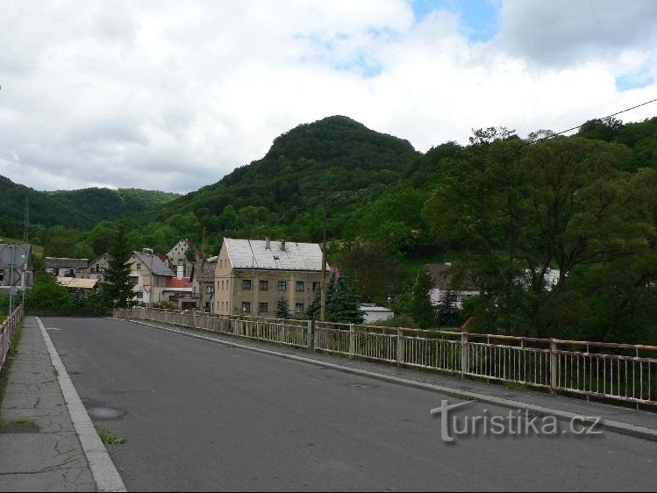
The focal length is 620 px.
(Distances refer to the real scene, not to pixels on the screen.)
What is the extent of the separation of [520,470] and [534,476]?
21cm

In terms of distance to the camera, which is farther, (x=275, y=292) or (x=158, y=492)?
(x=275, y=292)

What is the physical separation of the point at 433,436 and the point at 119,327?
3168 cm

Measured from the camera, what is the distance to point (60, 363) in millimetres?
15386

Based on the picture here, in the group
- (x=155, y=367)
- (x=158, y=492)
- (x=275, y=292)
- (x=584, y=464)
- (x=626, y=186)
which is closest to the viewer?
(x=158, y=492)

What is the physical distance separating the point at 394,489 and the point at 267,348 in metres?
17.1

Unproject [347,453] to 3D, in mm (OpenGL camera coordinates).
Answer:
(207, -2217, -6606)

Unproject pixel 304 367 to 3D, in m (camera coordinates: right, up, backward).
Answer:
(-0.63, -3.23, -16.47)

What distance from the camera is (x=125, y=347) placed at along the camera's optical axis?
69.5 ft

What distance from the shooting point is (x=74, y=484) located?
546 cm

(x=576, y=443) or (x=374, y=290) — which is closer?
(x=576, y=443)

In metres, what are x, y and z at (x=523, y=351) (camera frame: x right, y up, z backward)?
(3.86, -2.08, -12.21)

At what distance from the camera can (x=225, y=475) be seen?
571 centimetres

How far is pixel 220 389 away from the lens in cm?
1141

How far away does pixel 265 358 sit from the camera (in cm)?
1897

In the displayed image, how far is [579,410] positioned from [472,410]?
1.61 meters

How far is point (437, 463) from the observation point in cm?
620

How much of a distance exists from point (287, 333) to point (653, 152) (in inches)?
1756

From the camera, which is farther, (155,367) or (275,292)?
(275,292)

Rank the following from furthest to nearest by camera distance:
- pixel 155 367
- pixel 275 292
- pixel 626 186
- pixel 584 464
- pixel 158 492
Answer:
pixel 275 292
pixel 626 186
pixel 155 367
pixel 584 464
pixel 158 492

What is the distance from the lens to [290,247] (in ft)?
251

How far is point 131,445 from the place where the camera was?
7.01 meters

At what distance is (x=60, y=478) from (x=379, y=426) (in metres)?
4.00
